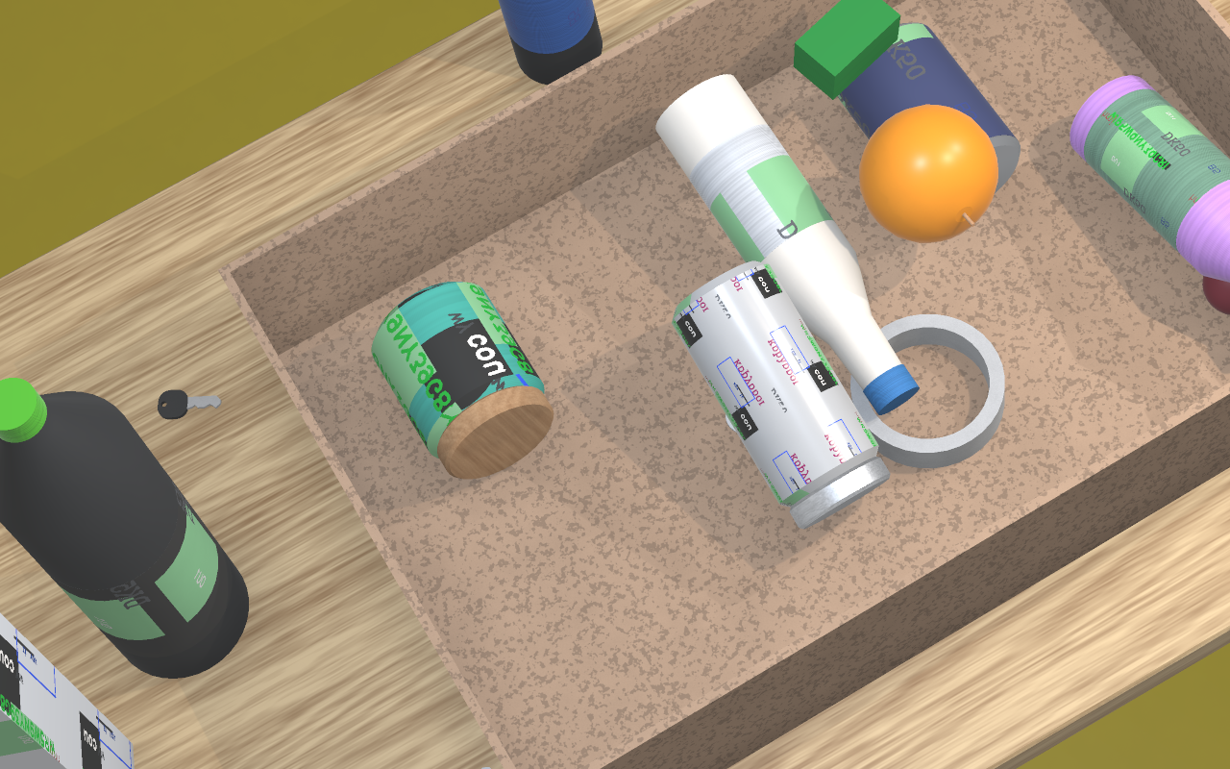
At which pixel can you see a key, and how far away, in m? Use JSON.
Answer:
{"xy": [183, 404], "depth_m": 1.647}

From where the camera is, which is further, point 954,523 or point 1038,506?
point 954,523

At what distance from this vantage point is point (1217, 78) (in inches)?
61.97

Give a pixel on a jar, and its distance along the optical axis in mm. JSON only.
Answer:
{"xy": [779, 392], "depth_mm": 1495}

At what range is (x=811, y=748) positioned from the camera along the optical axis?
149.5 centimetres

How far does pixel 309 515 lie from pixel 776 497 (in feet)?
0.996

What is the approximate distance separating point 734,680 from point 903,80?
423mm

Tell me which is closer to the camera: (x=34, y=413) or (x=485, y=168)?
(x=34, y=413)

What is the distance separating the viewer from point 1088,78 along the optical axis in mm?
1661

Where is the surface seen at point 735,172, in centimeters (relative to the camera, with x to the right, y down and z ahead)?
(7.4, -13.0, 155.8)

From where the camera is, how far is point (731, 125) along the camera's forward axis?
1566 mm

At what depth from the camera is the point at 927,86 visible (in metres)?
1.589

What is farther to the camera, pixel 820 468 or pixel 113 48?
pixel 113 48

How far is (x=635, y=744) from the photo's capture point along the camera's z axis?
138.5 centimetres

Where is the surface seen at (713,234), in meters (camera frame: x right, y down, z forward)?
(0.064, -0.098, 1.649)

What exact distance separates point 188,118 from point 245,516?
1031 mm

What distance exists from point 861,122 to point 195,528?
49.7 cm

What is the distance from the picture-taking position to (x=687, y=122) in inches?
61.89

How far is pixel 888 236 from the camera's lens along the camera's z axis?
64.21 inches
